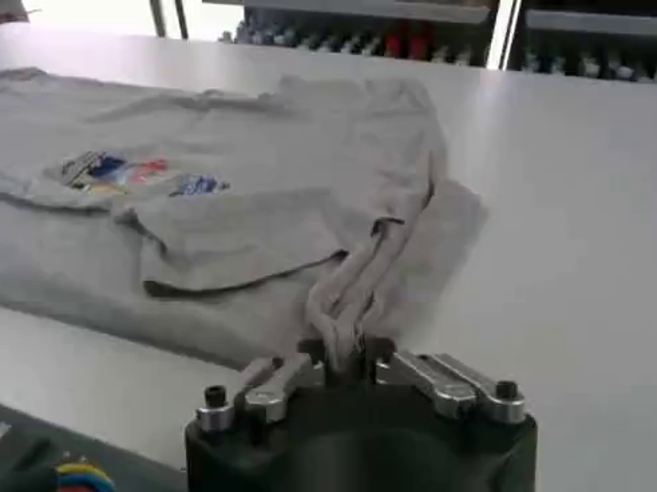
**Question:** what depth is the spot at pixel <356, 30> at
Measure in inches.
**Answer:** 60.2in

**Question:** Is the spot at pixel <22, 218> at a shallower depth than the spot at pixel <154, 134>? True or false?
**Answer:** true

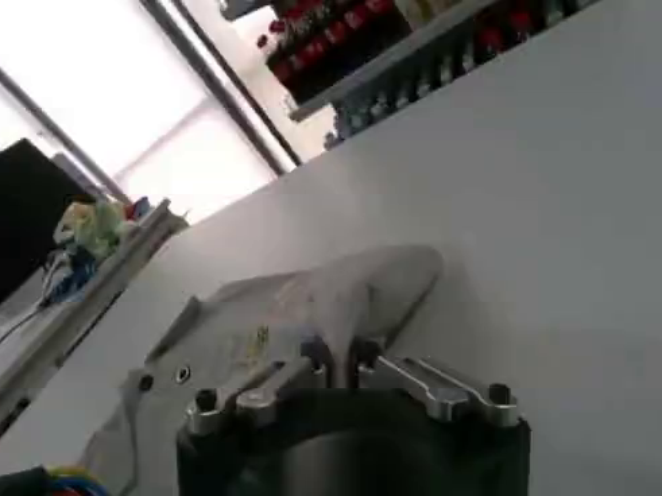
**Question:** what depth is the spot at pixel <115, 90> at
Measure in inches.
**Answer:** 96.8in

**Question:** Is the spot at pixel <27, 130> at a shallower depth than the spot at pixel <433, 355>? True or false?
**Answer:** false

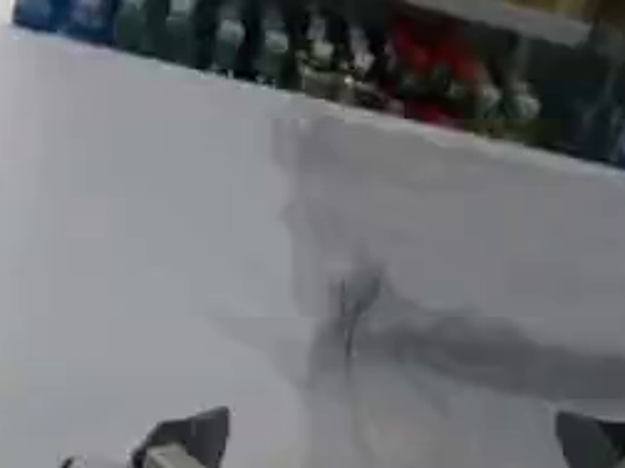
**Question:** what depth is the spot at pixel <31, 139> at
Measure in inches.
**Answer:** 15.8in

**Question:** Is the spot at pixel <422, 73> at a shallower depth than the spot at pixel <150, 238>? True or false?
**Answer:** false

